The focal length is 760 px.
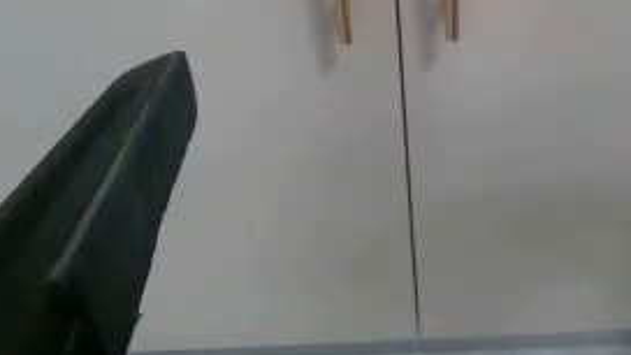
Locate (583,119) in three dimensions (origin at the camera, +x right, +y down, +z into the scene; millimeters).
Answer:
(236, -50, 642)

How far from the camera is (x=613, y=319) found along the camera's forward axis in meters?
0.85

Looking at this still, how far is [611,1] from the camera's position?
0.56 meters

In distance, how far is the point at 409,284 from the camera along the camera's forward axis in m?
0.82

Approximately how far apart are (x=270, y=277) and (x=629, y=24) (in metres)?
0.45

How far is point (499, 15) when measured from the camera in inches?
22.53

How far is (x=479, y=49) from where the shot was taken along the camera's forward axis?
59.7 cm

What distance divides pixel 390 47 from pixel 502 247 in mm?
279

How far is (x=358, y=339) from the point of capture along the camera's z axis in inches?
35.47

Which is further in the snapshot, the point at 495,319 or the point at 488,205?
the point at 495,319

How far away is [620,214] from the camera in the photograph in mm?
727

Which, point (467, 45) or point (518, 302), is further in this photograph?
point (518, 302)

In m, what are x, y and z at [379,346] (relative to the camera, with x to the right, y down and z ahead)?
(0.085, 0.221, 1.003)

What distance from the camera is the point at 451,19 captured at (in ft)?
1.79

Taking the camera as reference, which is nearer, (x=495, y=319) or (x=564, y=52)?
(x=564, y=52)

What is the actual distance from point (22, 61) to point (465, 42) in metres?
0.36

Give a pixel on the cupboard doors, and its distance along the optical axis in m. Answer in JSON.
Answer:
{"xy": [613, 29], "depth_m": 0.572}

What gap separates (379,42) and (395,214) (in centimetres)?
20.6
